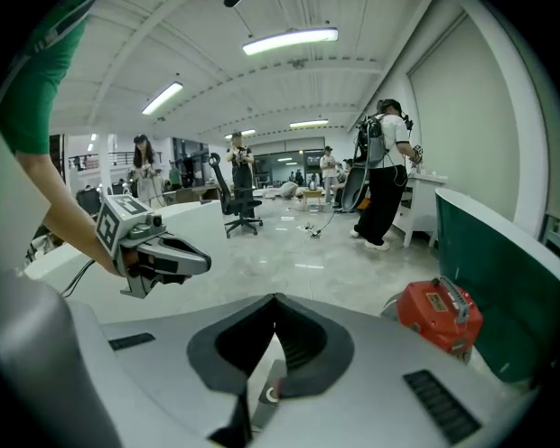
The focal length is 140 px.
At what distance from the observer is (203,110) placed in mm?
2763

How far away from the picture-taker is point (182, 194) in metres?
2.211

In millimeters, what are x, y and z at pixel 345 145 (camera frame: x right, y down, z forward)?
(2333, -2781, 4274)

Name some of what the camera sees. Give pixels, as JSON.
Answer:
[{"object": "bag", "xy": [267, 395]}]

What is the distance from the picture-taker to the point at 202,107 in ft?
8.618

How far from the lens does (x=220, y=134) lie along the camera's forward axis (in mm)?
4213

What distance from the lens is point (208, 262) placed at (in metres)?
0.181

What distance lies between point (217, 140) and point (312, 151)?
135.73 inches

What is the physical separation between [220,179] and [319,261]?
1502 millimetres

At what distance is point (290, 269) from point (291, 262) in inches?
4.13

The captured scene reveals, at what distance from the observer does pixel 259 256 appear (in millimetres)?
1315

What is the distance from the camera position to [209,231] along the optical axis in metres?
1.006

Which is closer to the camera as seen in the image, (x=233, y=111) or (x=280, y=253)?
(x=280, y=253)

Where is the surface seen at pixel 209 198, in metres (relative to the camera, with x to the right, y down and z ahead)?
(-1.597, -0.589, 2.861)

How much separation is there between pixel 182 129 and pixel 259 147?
2753 millimetres

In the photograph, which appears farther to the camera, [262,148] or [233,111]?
[262,148]

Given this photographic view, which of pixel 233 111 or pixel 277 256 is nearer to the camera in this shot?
pixel 277 256

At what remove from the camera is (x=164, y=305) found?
23.14 inches
